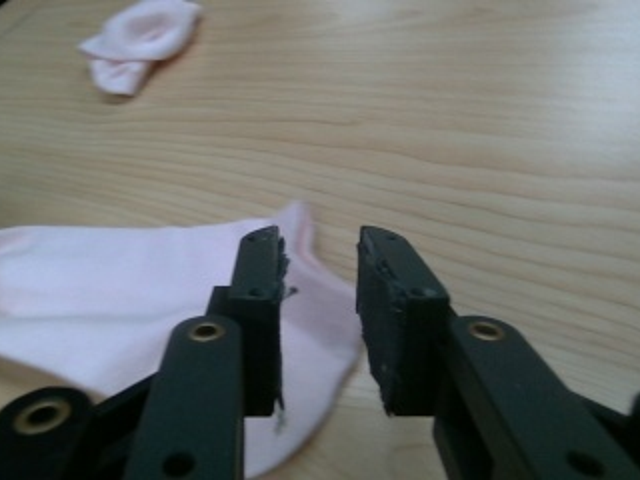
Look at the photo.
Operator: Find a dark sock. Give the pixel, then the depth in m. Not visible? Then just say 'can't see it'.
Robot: can't see it
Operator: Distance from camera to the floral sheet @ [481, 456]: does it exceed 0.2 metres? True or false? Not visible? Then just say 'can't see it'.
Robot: can't see it
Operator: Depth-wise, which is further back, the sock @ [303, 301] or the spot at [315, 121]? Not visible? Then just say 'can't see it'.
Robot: The spot at [315, 121]
